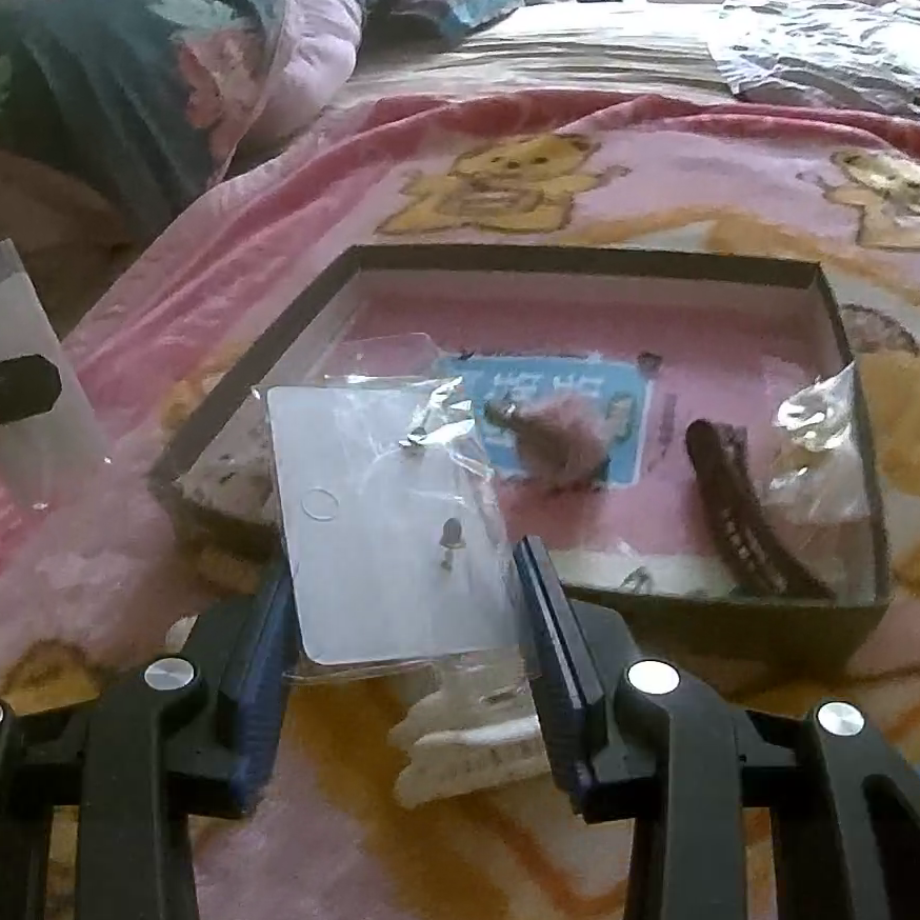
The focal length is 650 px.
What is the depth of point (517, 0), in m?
1.433
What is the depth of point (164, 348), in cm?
45.2
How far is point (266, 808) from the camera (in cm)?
18.1
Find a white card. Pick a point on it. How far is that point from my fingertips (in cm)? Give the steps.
Where the fingertips would meet: at (414, 570), depth ~ 12.9 cm
White card: at (365, 506), depth ~ 11.5 cm
Forward = object depth - fingertip depth = 11.5 - 12.9 = -1.4 cm
Right of the fingertips ~ -0.9 cm
Down from the fingertips ~ -1.6 cm
Straight-line distance = sqrt(forward**2 + right**2 + down**2) = sqrt((-1.4)**2 + (-0.9)**2 + (-1.6)**2) = 2.3 cm
